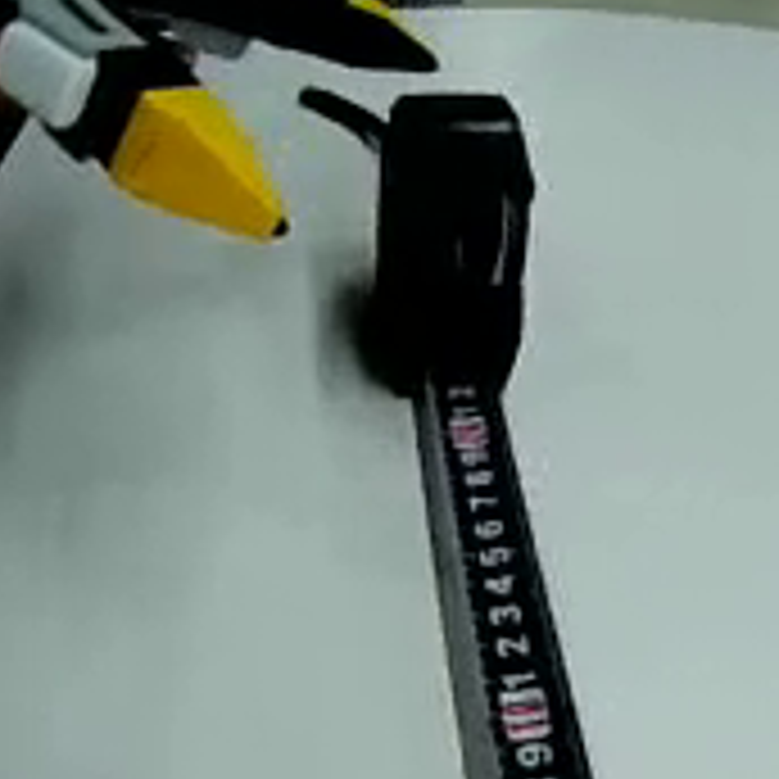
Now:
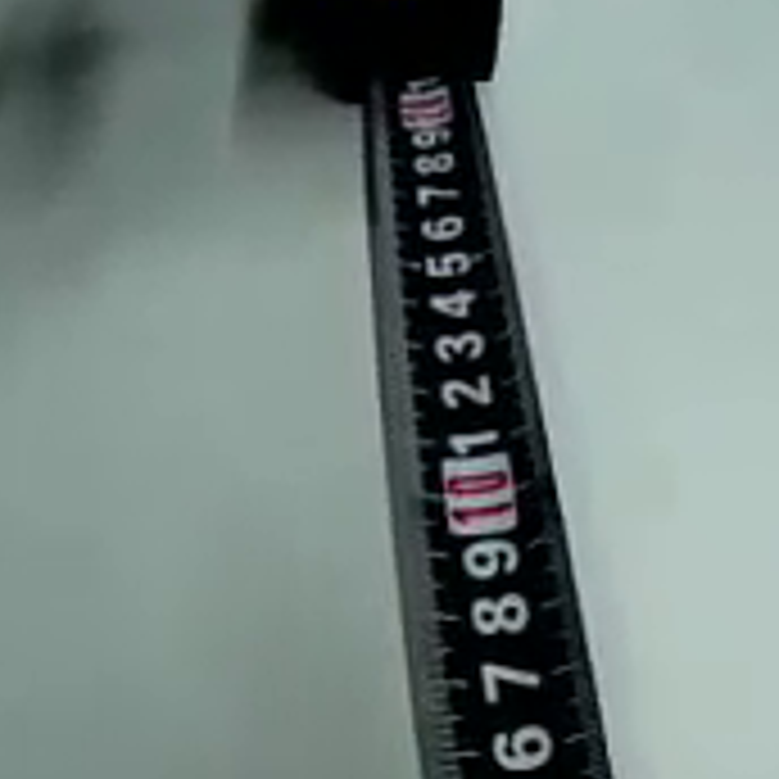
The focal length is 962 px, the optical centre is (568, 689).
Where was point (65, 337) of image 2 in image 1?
[194, 545]
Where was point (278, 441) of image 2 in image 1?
[368, 642]
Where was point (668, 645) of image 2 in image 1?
out of view
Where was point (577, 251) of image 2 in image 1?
[568, 531]
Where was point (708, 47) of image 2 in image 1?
[655, 379]
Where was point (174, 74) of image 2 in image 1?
[259, 347]
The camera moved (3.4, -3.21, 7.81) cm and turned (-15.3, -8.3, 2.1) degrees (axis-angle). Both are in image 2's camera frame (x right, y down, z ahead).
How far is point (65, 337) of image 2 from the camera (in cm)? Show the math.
Same point in image 1: (194, 545)
Lens distortion: too large to triangulate
Depth ~ 17.4 cm
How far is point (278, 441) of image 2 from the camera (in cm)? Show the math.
Same point in image 1: (368, 642)
Lens distortion: too large to triangulate
Depth ~ 16.3 cm
